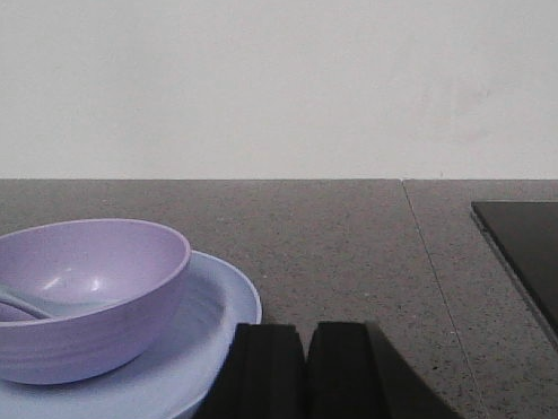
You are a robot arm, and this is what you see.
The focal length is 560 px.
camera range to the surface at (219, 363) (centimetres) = 30.1
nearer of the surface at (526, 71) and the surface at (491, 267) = surface at (491, 267)
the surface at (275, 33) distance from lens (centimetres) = 62.8
